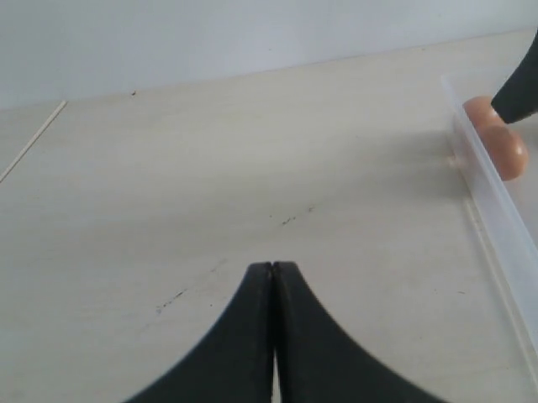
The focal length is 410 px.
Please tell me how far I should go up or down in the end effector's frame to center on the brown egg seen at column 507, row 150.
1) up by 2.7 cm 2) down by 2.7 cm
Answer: 2
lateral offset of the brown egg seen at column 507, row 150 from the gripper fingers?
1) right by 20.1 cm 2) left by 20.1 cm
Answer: 1
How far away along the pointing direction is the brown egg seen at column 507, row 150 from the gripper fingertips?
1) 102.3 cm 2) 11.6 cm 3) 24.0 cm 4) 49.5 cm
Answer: 3
